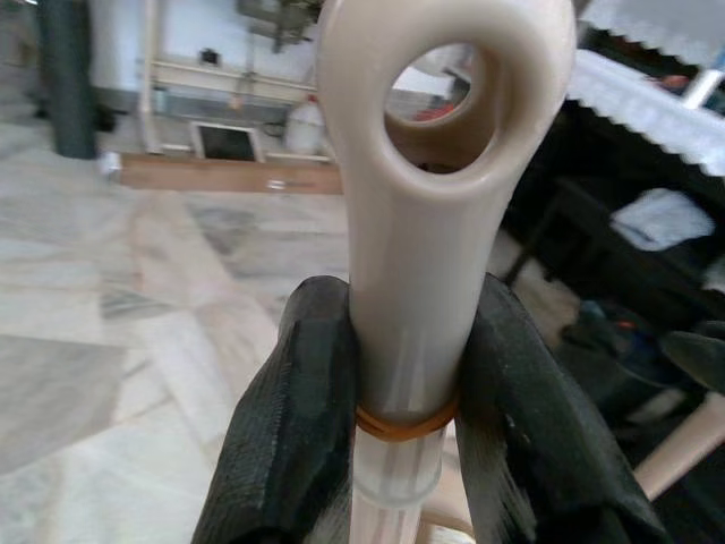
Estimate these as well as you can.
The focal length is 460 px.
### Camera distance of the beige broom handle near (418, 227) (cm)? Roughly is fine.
6

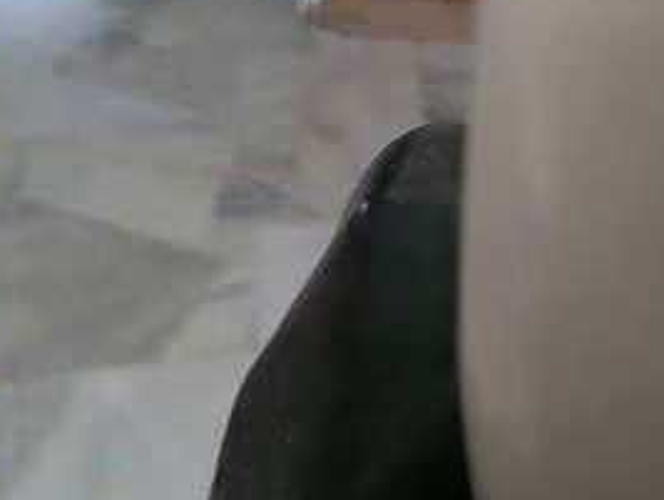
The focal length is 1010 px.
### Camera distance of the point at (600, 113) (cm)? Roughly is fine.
6

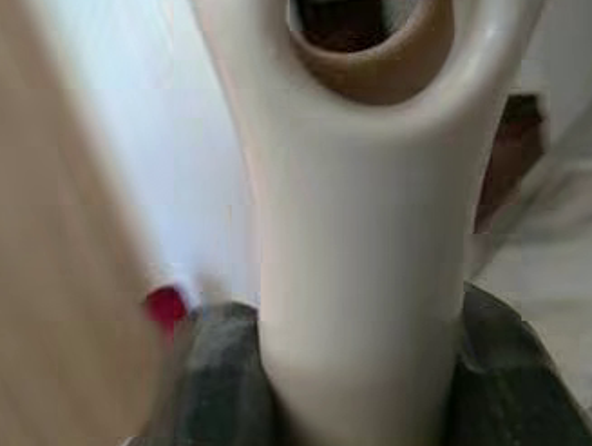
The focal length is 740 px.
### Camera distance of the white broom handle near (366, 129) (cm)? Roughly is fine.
6

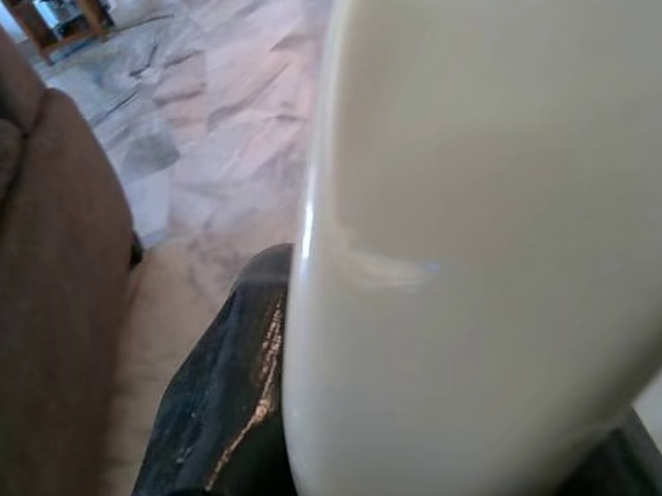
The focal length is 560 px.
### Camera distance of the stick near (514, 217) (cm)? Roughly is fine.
6

